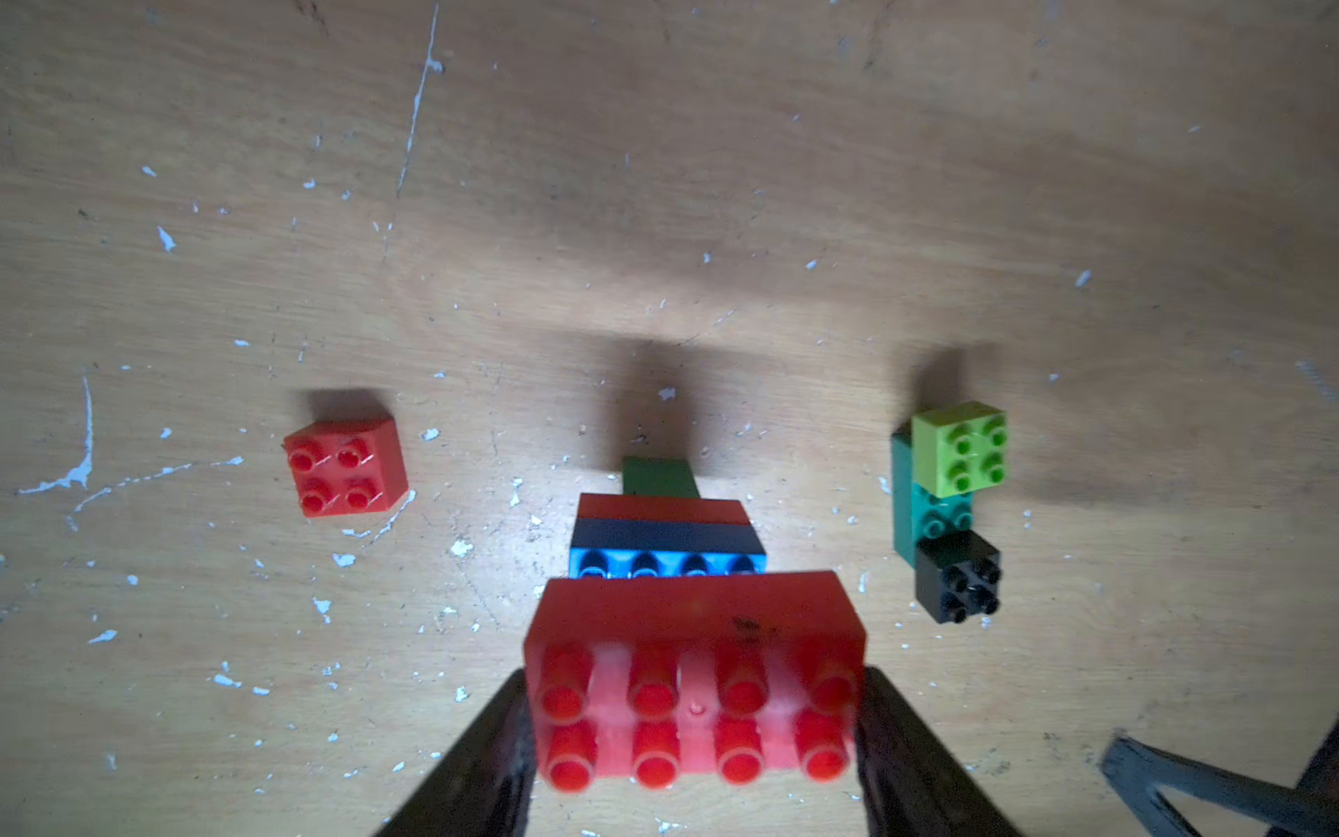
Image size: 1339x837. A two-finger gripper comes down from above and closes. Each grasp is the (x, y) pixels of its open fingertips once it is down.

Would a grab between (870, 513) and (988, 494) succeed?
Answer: Yes

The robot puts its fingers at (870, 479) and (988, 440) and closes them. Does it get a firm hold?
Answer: Yes

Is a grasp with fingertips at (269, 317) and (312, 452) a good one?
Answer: No

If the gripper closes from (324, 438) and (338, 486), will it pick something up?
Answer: No

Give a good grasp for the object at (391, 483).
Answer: [[283, 465], [426, 455]]

